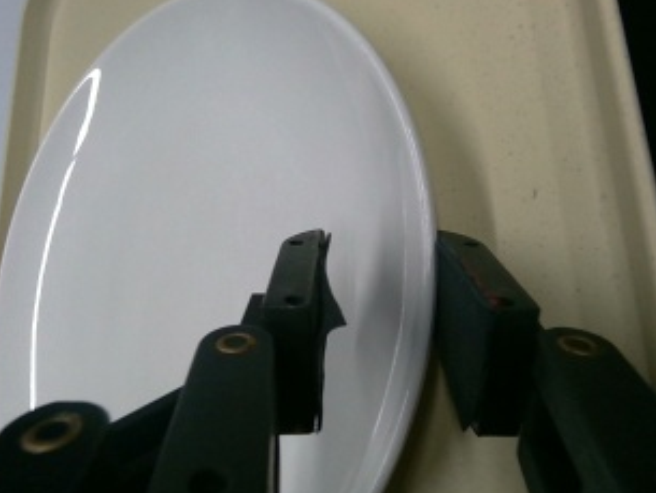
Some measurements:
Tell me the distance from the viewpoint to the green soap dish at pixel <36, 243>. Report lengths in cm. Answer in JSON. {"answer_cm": null}
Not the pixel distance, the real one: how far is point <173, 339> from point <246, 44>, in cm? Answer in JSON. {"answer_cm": 12.0}
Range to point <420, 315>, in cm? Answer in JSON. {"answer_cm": 10.0}
